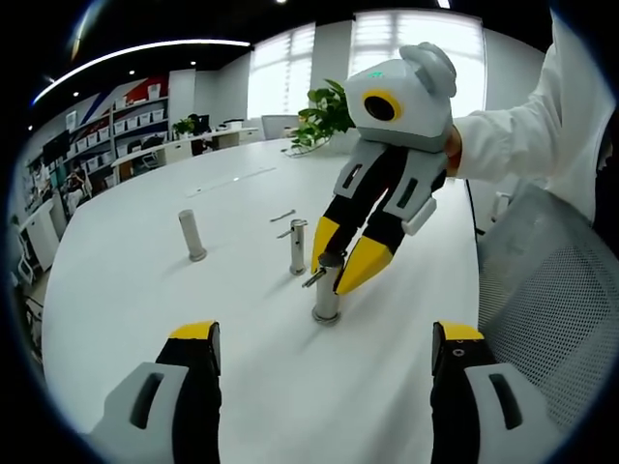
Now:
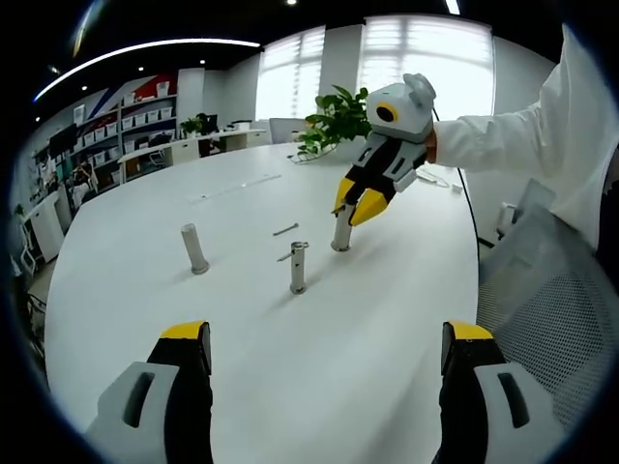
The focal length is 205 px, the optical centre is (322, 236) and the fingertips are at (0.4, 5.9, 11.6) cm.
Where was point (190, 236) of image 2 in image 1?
[187, 221]
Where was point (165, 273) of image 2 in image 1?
[163, 263]
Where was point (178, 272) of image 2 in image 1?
[176, 260]
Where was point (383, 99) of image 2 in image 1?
[374, 83]
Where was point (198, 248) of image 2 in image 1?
[196, 235]
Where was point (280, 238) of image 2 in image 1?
[278, 223]
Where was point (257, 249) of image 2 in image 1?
[255, 236]
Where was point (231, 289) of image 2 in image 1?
[231, 274]
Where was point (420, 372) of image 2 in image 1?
[418, 366]
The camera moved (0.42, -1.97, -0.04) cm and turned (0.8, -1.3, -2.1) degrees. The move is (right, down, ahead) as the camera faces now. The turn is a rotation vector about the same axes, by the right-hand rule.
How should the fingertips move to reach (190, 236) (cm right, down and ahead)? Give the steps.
In image 1: (187, 221)
Lens distortion: too large to triangulate
Estimated depth ≈ 20.8 cm
Right of the camera ≈ -15.8 cm
Down from the camera ≈ 0.0 cm
Offset = (right, down, depth) - fingertips = (-15.8, 0.0, 20.8) - (0.4, 5.9, 11.6) = (-16.2, -5.9, 9.2) cm
Between the fingers? no
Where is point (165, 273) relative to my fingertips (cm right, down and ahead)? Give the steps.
In image 1: (163, 263)
Lens distortion: too large to triangulate
Estimated depth ≈ 22.2 cm
Right of the camera ≈ -21.9 cm
Down from the camera ≈ 5.2 cm
Offset = (right, down, depth) - fingertips = (-21.9, 5.2, 22.2) - (0.4, 5.9, 11.6) = (-22.3, -0.7, 10.6) cm
Between the fingers? no
